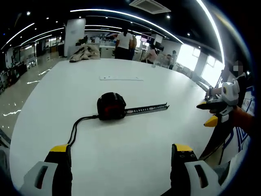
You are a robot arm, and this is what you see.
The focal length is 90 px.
What depth would a depth sensor at the camera report for point x=152, y=115? In centimetres, please. Answer: 33.4
what is distance of point x=82, y=102 to the camera
In centimetres, please. Answer: 31.1
Please determine how far apart the case at x=111, y=106 and point x=132, y=39 are. In centimetres, please. Answer: 294.2
Point x=132, y=39 and the case at x=111, y=106: which one is nearer to the camera? Answer: case at x=111, y=106
How far is point x=128, y=33 from point x=191, y=76? In centimetres, please. Answer: 377.5
How far does point x=191, y=76 lie from the point of view of this shot? In centimetres, please. Answer: 345.3
Less than 14 centimetres between the lens and point x=136, y=142? Answer: no
